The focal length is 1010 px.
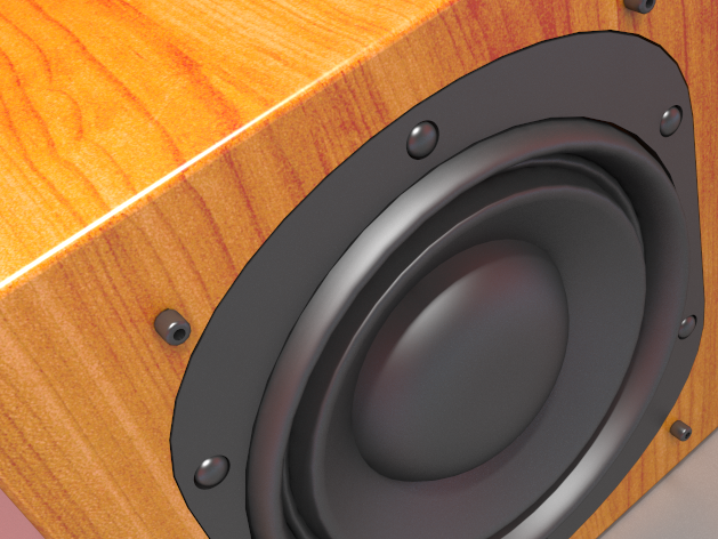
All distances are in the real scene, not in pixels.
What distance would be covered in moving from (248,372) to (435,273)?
0.10 metres

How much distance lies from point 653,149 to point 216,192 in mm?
215

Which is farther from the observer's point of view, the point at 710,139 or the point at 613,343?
the point at 613,343

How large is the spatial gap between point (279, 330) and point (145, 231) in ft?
0.23

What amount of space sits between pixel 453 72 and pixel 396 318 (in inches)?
4.4

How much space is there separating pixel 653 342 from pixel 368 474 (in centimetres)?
17

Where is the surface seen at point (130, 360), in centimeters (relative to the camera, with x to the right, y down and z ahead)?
(-7, 3, 32)

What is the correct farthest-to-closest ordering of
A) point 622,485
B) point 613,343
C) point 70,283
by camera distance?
point 622,485
point 613,343
point 70,283

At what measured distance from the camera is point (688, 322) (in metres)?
0.52

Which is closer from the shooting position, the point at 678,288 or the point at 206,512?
the point at 206,512

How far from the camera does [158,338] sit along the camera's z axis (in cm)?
33

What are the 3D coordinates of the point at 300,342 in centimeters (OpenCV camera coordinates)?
(-2, 3, 36)

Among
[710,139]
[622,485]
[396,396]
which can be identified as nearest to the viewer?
[396,396]

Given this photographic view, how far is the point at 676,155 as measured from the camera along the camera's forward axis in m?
0.45

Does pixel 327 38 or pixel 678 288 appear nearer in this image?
pixel 327 38

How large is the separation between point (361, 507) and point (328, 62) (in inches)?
8.2

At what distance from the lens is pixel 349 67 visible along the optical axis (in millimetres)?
324

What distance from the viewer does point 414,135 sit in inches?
13.8

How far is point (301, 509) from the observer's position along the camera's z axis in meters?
0.42

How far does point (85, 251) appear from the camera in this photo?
0.30 m

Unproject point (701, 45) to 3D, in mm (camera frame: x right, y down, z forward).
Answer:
(145, -95, 427)

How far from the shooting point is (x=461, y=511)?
491mm

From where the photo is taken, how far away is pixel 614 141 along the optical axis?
41 centimetres
